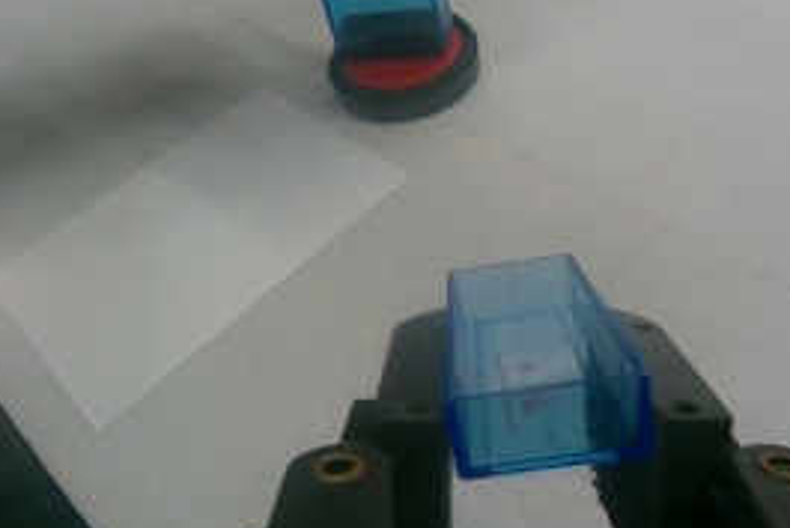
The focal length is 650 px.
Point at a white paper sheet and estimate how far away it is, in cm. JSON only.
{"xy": [156, 266], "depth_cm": 25.6}
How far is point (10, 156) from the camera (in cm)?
31.1
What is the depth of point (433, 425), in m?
0.076
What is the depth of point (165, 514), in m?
0.197
